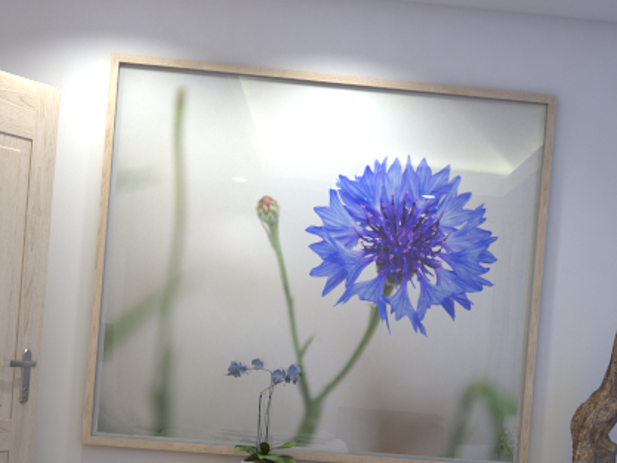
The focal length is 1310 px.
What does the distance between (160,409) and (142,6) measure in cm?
151

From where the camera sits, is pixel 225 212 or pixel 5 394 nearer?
pixel 5 394

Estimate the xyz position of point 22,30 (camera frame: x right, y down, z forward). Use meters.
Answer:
(-1.05, -0.74, 5.10)

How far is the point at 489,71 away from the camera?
5.06 m

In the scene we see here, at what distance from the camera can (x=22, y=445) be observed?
15.7ft

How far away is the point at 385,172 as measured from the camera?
503cm

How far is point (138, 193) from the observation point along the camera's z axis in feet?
16.5

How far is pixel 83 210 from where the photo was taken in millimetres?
5040

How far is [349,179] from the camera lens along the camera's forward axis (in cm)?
503

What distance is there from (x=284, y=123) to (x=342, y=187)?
321mm

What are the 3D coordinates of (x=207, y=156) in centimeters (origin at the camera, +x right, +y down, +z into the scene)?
(-37, -28, 504)

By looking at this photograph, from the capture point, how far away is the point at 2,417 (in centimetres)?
470

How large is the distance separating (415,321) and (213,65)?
1.22 meters

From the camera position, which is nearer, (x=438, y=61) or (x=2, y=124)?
(x=2, y=124)

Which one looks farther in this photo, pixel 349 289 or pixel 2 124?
pixel 349 289

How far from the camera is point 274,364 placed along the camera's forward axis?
4.97 m

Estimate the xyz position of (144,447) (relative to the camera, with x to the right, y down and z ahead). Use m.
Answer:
(-0.61, 0.81, 4.94)

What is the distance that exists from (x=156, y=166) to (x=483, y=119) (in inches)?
49.2

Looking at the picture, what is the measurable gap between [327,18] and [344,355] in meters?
1.28

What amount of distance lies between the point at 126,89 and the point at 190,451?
1.38 meters

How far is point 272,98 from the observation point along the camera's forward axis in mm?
5056
